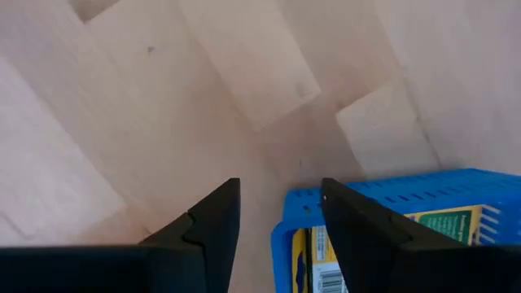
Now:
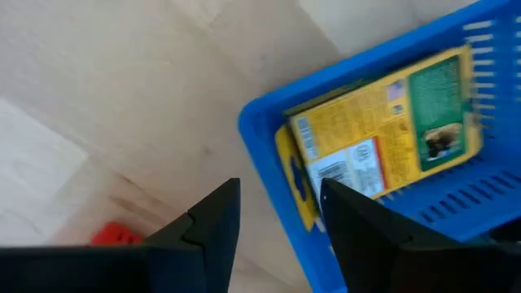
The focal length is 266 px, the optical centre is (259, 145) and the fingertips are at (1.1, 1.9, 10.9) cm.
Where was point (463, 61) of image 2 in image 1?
[473, 215]
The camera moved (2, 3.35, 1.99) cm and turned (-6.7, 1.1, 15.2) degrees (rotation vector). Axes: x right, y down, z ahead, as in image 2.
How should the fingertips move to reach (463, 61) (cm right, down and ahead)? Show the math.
In image 1: (473, 215)
Lens distortion: small
With the camera's turn undone = (473, 215) rotated by (6.7, -1.1, -15.2) degrees = (469, 126)
Disparity in y = 126 − 61 = 65 px
Pixels from centre = 126 − 145 = -19 px
Depth = (focal length × move down − pixels from centre × move ahead) / disparity = (266 × 3.35 − (-19) × 1.99) / 65 = (891.1 − (-37.81)) / 65 = 928.91 / 65 = 14.3 cm
Right of the camera ≈ 11.1 cm
Down from the camera ≈ -4.6 cm
From the fingertips = (right, down, depth) − fingertips = (11.1, -4.6, 14.3) − (1.1, 1.9, 10.9) = (10.0, -6.5, 3.4) cm
Between the fingers? no
